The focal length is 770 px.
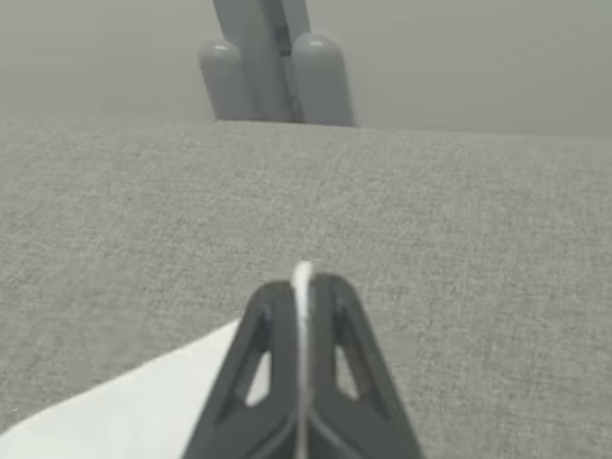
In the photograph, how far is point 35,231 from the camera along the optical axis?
9.68 inches

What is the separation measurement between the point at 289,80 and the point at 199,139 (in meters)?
0.31

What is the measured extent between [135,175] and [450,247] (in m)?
0.11

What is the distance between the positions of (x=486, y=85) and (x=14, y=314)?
407 millimetres

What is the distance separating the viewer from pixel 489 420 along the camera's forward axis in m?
0.17

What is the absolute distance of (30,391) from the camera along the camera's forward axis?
0.19 m

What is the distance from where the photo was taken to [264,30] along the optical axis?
0.55 metres

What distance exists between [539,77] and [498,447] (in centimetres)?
41.0

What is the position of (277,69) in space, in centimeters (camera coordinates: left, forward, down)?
(2.2, 57.2, -11.9)

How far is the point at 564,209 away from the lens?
217 millimetres

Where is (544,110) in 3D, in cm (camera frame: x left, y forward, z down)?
(-16.6, 54.2, -8.4)

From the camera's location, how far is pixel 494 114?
55.6 cm

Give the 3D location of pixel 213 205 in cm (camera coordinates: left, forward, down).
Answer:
(2.9, 24.2, -0.8)

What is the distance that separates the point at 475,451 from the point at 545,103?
420 millimetres

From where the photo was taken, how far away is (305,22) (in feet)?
1.80

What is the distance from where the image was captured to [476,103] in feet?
1.83

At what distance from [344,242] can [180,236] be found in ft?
0.17

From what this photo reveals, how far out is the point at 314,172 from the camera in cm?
24.8
